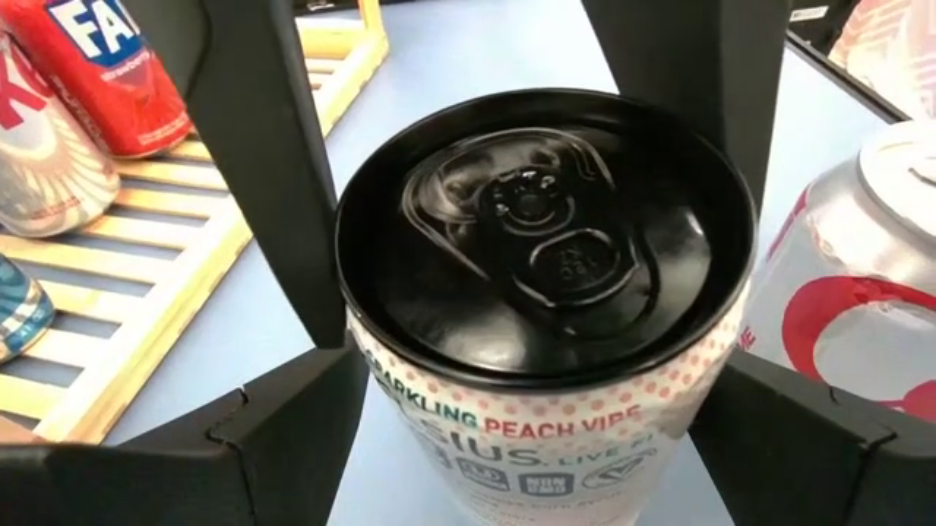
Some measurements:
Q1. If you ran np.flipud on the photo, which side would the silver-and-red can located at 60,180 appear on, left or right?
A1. Left

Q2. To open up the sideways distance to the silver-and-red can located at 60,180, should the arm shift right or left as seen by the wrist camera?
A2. Right

